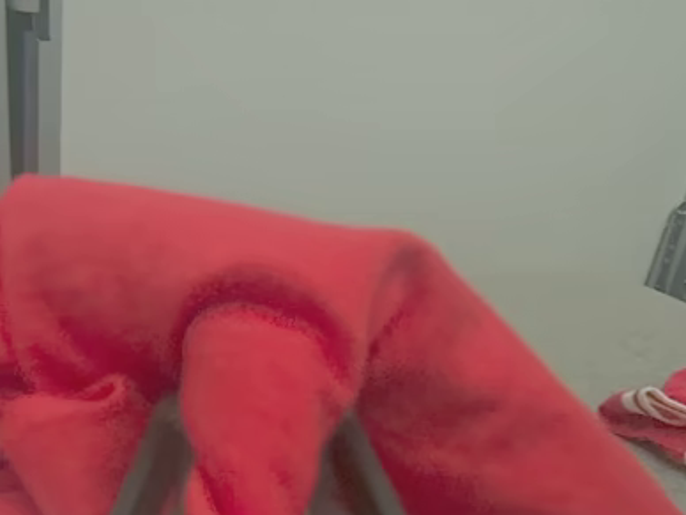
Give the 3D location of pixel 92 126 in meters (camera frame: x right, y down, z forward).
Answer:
(-0.197, -0.103, 0.684)

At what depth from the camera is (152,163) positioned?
728 mm

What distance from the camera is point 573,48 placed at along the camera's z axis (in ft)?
3.294

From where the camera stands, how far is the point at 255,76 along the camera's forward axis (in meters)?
0.760

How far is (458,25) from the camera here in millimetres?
883

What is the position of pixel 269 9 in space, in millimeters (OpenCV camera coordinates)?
(-62, -204, 743)

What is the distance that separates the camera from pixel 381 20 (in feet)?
2.688

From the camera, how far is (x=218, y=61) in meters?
0.731

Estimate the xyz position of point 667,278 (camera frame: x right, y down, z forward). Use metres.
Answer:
(0.468, 0.035, 1.294)

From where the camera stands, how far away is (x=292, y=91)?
0.790 meters

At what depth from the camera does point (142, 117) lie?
70.9 centimetres

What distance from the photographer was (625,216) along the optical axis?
121.3 cm
